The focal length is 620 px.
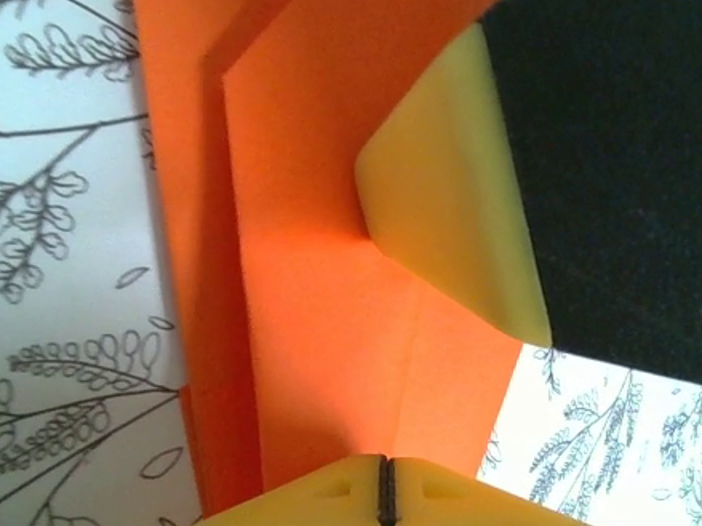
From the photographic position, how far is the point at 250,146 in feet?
0.311

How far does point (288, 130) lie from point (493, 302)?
0.148ft

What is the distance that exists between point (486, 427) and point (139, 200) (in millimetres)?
86

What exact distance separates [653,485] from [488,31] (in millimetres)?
174

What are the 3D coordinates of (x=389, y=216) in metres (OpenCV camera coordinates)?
(0.006, -0.007, 0.093)

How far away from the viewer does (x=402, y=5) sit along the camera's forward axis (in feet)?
0.382

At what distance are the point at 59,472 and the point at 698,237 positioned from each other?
8.1 cm

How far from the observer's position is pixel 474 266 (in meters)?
0.073

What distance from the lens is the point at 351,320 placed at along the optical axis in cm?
10.5

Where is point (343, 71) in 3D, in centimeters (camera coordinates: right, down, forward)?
(-0.1, -3.3, 10.5)

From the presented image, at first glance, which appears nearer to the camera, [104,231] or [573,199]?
[573,199]

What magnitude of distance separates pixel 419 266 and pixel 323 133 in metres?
0.029

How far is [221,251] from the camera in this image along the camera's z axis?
0.313ft

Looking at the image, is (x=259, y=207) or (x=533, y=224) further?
(x=259, y=207)

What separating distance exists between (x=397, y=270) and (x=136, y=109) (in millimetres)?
50

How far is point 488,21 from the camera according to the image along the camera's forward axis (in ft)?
0.203

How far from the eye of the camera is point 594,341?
6.5 centimetres

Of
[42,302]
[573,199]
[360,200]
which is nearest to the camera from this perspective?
[573,199]

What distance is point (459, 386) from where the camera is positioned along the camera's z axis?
12.6cm

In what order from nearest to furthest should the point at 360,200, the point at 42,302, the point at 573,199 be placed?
the point at 573,199 → the point at 42,302 → the point at 360,200

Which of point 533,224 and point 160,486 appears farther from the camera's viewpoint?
point 160,486

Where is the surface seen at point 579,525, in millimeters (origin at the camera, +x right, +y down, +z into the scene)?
(26, 29, 68)

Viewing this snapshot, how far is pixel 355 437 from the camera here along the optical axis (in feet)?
0.356
